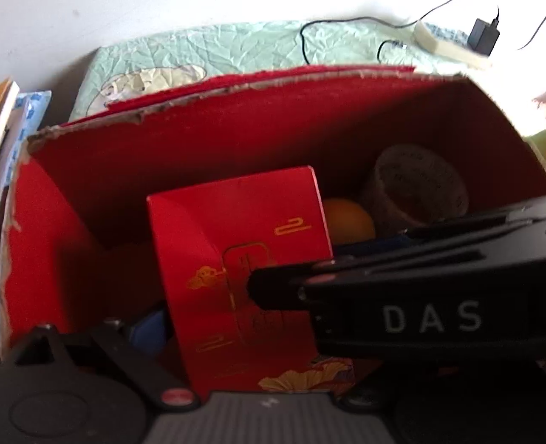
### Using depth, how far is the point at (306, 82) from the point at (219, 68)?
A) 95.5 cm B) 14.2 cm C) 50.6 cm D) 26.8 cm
D)

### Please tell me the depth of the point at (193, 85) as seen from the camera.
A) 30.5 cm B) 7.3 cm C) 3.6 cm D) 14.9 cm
D)

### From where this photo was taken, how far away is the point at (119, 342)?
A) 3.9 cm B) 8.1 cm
B)

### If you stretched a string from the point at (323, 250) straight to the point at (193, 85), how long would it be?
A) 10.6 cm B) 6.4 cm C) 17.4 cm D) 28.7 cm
A)

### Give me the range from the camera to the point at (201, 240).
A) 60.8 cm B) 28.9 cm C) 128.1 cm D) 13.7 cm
D)

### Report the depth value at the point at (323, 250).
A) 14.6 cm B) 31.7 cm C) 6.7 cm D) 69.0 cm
A)

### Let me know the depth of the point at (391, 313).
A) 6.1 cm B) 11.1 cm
A)

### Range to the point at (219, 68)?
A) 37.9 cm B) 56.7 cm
A)

